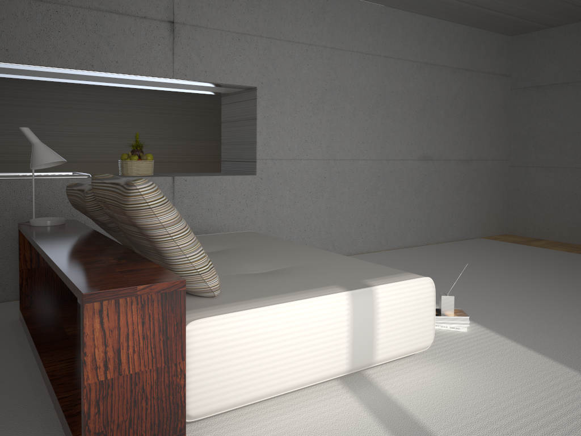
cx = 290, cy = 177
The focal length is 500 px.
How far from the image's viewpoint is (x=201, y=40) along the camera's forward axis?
16.5ft

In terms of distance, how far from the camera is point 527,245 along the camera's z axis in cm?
703

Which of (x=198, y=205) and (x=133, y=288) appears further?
(x=198, y=205)

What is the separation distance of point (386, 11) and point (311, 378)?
16.8 feet

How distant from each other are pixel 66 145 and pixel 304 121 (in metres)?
4.50

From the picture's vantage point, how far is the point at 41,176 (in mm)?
4376

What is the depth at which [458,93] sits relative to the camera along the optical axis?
7.26 m

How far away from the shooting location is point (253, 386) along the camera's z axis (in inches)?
90.3

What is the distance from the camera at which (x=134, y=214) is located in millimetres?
2288

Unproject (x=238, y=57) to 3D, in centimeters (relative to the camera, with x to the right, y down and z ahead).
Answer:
(-54, -127, 526)

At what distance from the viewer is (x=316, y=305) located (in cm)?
249

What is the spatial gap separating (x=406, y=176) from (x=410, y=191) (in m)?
0.22

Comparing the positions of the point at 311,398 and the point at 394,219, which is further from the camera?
the point at 394,219

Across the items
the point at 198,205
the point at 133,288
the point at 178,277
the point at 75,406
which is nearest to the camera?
the point at 133,288

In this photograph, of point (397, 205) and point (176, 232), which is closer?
point (176, 232)

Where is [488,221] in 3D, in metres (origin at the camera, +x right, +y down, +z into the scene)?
(3.08, 0.67, 7.78)

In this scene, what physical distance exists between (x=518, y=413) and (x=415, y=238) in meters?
4.52

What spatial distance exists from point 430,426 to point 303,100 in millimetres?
4035

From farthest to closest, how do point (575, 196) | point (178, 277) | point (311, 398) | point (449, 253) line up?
point (575, 196) > point (449, 253) > point (311, 398) > point (178, 277)

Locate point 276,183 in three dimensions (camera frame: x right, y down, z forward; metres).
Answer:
(-0.16, 0.06, 5.58)

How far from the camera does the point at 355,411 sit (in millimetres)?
2411

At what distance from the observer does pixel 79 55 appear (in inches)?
173

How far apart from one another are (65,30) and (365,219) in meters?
3.95
